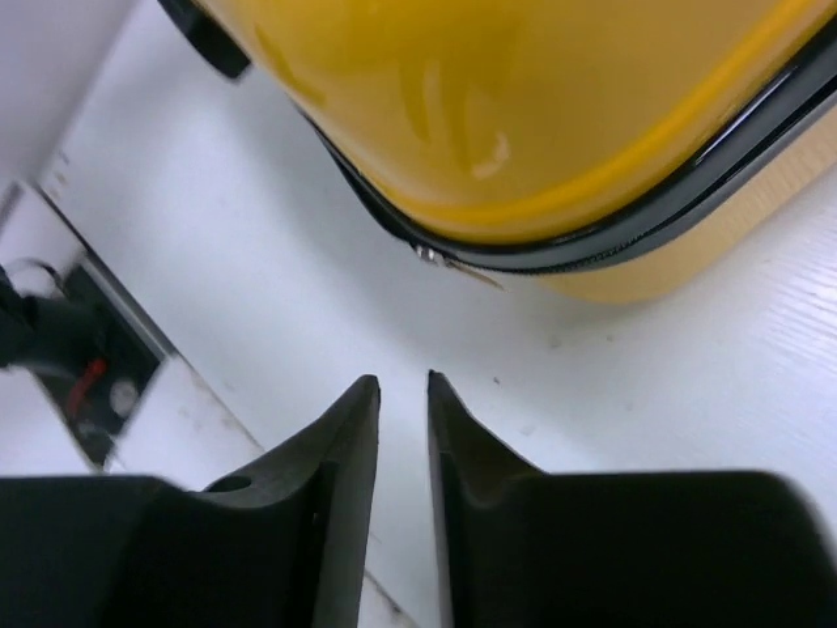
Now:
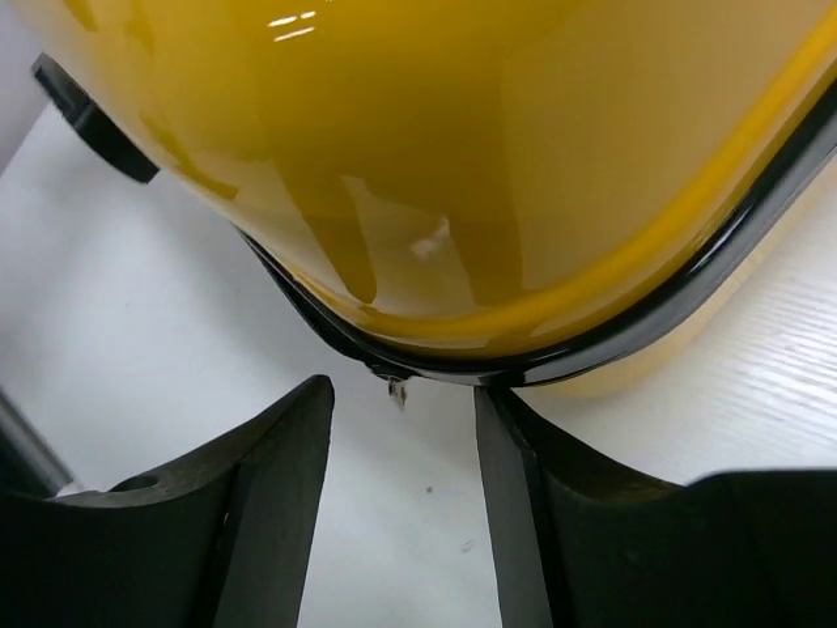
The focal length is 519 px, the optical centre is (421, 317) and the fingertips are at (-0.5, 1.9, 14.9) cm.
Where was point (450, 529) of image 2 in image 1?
[512, 414]
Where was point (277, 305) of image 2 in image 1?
[342, 202]
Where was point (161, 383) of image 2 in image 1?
[245, 271]
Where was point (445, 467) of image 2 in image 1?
[509, 360]
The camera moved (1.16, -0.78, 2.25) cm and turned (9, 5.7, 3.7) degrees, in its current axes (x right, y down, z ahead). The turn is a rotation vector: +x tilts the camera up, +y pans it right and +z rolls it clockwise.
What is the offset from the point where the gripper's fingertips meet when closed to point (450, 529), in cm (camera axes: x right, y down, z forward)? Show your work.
Match in image 1: (512, 414)
Lens distortion: small
Corrected for the turn = (512, 414) rotated by (-9, -5.7, -3.7) degrees = (471, 495)
Disparity in y = 495 - 529 = -34 px
Pixels from centre = 495 - 317 = 178 px
Depth = (focal length · move down - pixels from centre · move ahead) / disparity = (519 · (-0.78) - 178 · 2.25) / (-34) = (-404.82 - 400.5) / (-34) = -805.32 / (-34) = 23.7 cm
Right of the camera = (x - centre x) · depth / focal length = (450 - 421) · 23.7 / 519 = 1.3 cm
Down from the camera = (y - centre y) · depth / focal length = (529 - 317) · 23.7 / 519 = 9.7 cm
From the fingertips = (right, down, depth) - fingertips = (1.3, 9.7, 23.7) - (-0.5, 1.9, 14.9) = (1.8, 7.8, 8.8) cm
Between the fingers? no
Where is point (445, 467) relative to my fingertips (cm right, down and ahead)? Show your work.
Match in image 1: (509, 360)
Lens distortion: small
Corrected for the turn = (509, 360) rotated by (-9, -5.7, -3.7) degrees = (463, 439)
Disparity in y = 439 - 467 = -28 px
Pixels from centre = 439 - 317 = 122 px
Depth = (focal length · move down - pixels from centre · move ahead) / disparity = (519 · (-0.78) - 122 · 2.25) / (-28) = (-404.82 - 274.5) / (-28) = -679.32 / (-28) = 24.3 cm
Right of the camera = (x - centre x) · depth / focal length = (445 - 421) · 24.3 / 519 = 1.1 cm
Down from the camera = (y - centre y) · depth / focal length = (467 - 317) · 24.3 / 519 = 7.0 cm
From the fingertips = (right, down, depth) - fingertips = (1.1, 7.0, 24.3) - (-0.5, 1.9, 14.9) = (1.6, 5.1, 9.4) cm
Between the fingers? no
